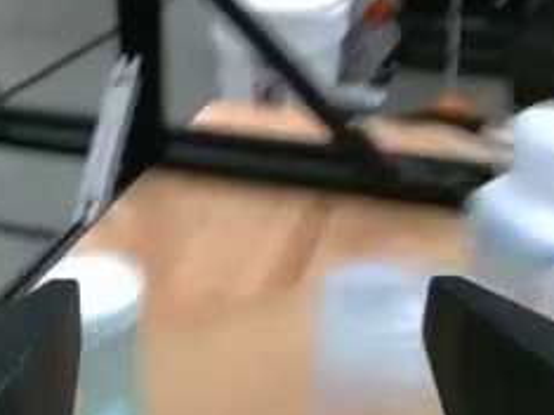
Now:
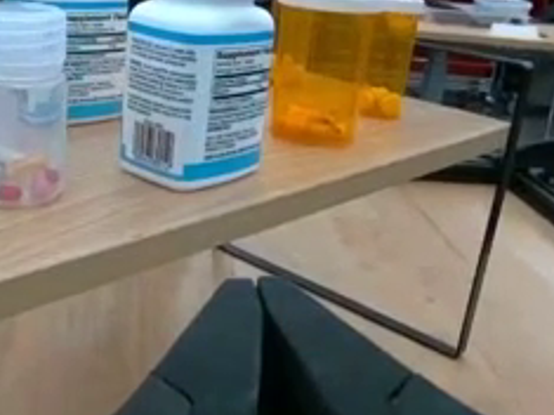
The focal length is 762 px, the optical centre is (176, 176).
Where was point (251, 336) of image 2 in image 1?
on the gripper
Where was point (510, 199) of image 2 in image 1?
out of view
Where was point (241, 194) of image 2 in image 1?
out of view
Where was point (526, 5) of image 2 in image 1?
out of view
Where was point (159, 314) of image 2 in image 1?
out of view
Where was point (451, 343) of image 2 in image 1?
out of view
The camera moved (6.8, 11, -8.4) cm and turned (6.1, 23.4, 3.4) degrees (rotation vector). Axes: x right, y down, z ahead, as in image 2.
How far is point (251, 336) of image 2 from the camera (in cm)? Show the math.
Match in image 1: it moves with the camera, so can't triangulate
Depth ≈ 8.3 cm
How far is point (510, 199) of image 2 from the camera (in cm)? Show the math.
Match in image 1: out of view, so can't triangulate
Depth ≈ 73.2 cm
